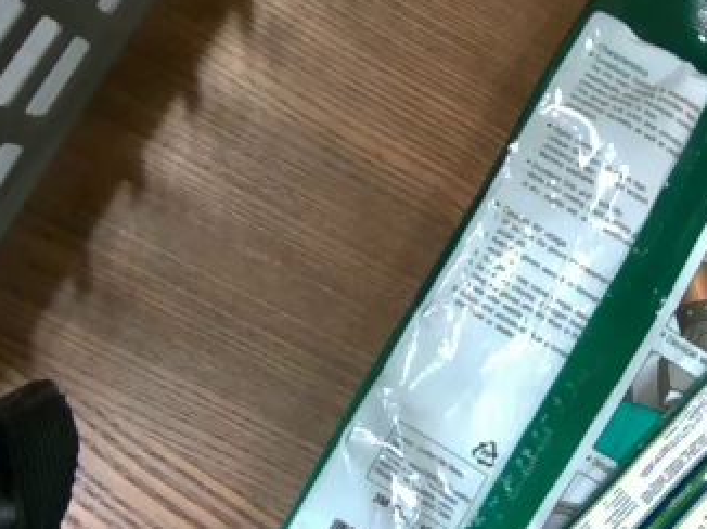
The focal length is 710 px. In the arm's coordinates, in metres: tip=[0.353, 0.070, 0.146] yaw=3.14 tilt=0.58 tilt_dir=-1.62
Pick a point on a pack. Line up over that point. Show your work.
Pack: pixel (679, 215)
Going straight down, the gripper lands at: (425, 323)
Offset right in the image ~ 0.086 m
Offset up in the image ~ 0.036 m
Image right, in the arm's axes = (cos(yaw), sin(yaw)) = (cos(3.14), sin(3.14)) = (-1.000, 0.002)
Image up, in the arm's axes = (-sin(yaw), cos(yaw)) = (-0.002, -1.000)
Move = offset right * image right + offset up * image up = 0.086 * (-1.000, 0.002) + 0.036 * (-0.002, -1.000) = (-0.086, -0.036) m
Target = tip + move = (0.353, 0.070) + (-0.086, -0.036) = (0.267, 0.034) m
Length of the move = sqrt((-0.086)**2 + (-0.036)**2) = 0.093 m
Already lined up (within 0.02 m)? 0.093 >= 0.02, so no
